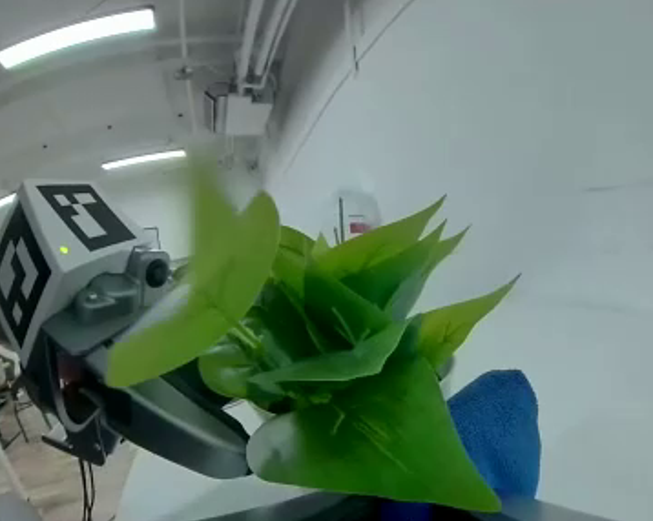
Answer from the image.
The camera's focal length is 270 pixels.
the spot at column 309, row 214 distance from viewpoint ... 117.4 in
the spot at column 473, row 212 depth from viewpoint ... 36.7 in
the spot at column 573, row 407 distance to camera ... 19.7 in
